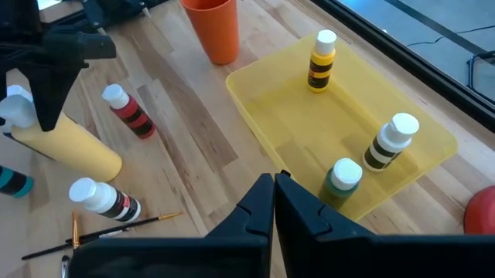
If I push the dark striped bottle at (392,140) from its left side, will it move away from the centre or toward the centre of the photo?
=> away from the centre
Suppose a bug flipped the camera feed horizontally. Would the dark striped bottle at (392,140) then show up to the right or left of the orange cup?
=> left
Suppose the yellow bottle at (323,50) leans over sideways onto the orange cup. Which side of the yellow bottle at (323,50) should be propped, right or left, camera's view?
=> left
